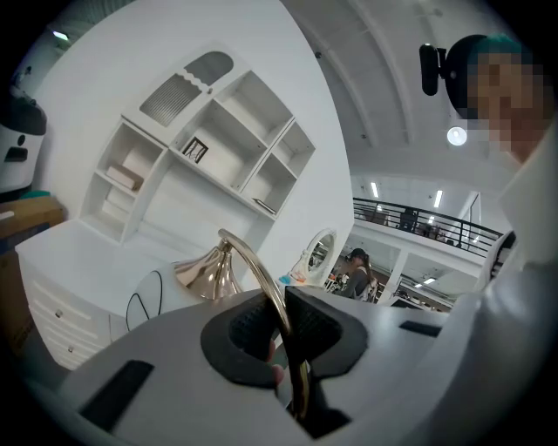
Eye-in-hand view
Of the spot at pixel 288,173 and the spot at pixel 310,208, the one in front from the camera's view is the spot at pixel 288,173.
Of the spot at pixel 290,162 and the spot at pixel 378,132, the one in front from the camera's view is the spot at pixel 290,162.
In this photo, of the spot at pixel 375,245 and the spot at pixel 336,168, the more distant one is the spot at pixel 375,245.
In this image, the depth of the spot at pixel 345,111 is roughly 3.14 m.
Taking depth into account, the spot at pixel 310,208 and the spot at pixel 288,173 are 0.61 m apart.
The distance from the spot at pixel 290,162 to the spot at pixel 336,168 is 0.83 m.
